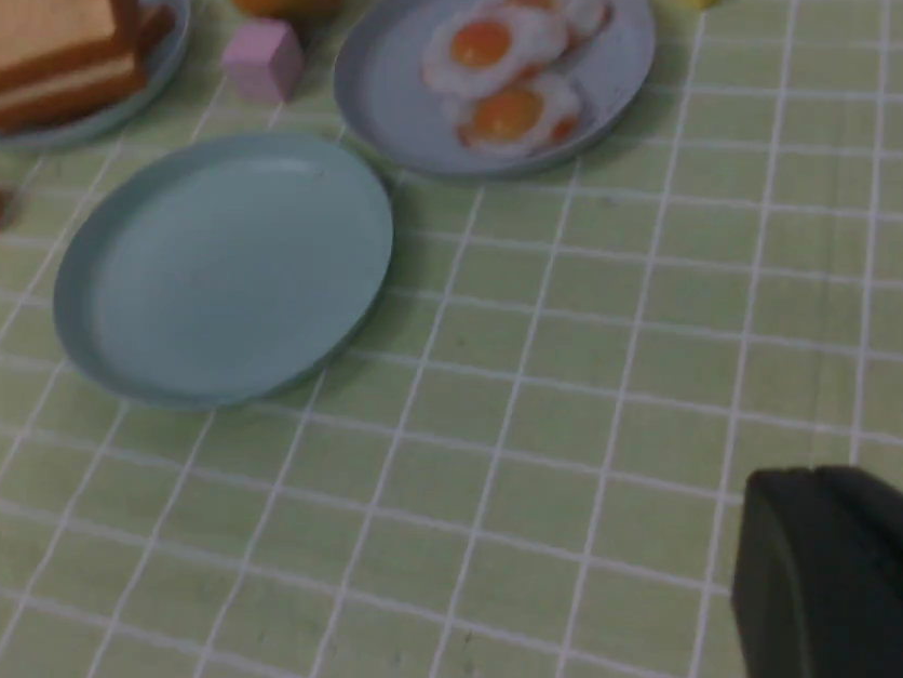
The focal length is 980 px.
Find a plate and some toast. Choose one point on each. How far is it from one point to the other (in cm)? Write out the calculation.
Plate: at (224, 263), depth: about 53.3 cm
Toast: at (37, 16), depth: about 60.6 cm
Gap in the image plane: about 20.1 cm
Depth gap = 60.6 - 53.3 = 7.3 cm
Distance = sqrt(gap in the image plane^2 + depth gap^2) = sqrt(20.1^2 + 7.3^2) = 21.4 cm
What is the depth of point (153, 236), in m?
0.555
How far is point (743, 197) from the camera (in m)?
0.484
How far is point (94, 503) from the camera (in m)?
0.465
